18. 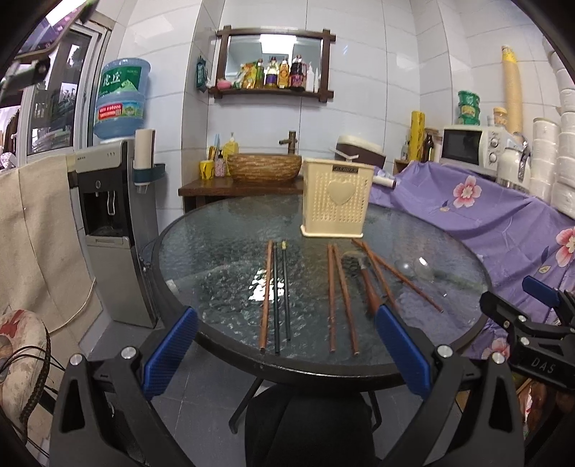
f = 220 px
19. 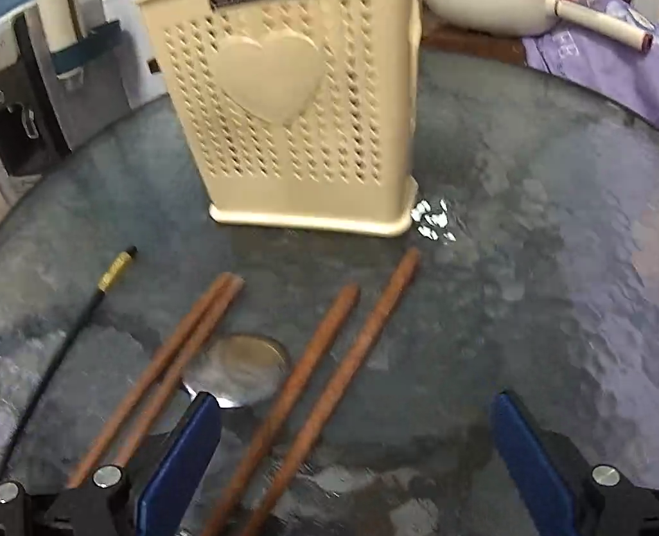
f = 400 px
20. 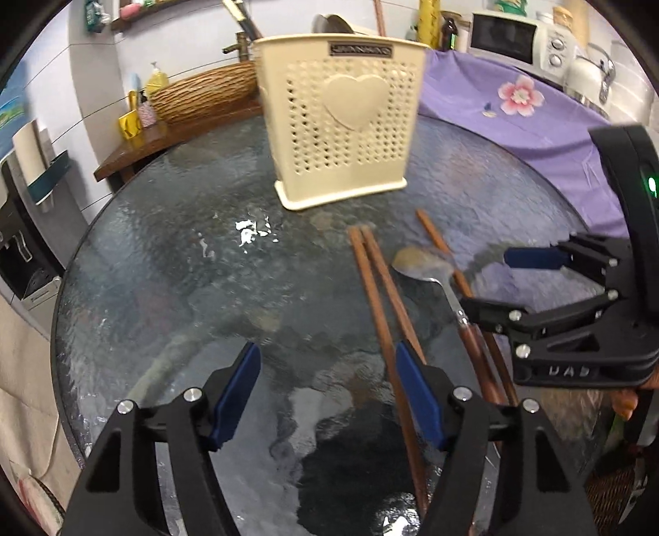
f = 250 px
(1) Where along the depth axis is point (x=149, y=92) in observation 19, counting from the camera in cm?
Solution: 90.4 centimetres.
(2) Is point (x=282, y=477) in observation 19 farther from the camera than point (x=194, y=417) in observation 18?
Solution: No.
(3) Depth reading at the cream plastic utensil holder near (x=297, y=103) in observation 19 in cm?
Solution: 18.5 centimetres.
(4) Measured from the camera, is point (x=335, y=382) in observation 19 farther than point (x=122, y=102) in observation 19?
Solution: No.
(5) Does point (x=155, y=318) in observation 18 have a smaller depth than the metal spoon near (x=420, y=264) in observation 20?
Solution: No.
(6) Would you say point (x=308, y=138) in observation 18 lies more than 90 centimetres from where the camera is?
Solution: Yes.
